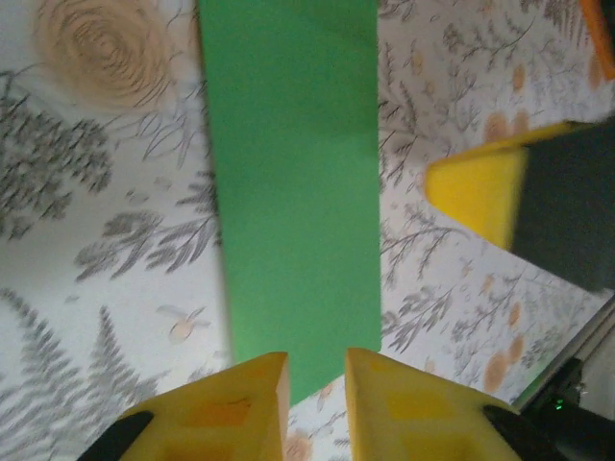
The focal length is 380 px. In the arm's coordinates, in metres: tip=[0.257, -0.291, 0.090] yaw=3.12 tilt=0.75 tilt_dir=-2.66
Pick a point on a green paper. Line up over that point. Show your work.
Green paper: at (291, 62)
Going straight down, the gripper lands at: (200, 301)
Offset right in the picture ~ 0.045 m
Offset up in the picture ~ 0.099 m
Picture right, in the arm's axes = (cos(yaw), sin(yaw)) = (cos(3.12), sin(3.12)) = (-1.000, 0.022)
Picture up, in the arm's axes = (-sin(yaw), cos(yaw)) = (-0.022, -1.000)
Move = offset right * picture right + offset up * picture up = 0.045 * (-1.000, 0.022) + 0.099 * (-0.022, -1.000) = (-0.047, -0.098) m
New position = tip + move = (0.257, -0.291) + (-0.047, -0.098) = (0.210, -0.389) m
Length of the move = sqrt((-0.047)**2 + (-0.098)**2) = 0.109 m
Lined up before moving (within 0.02 m)? 0.109 >= 0.02, so no
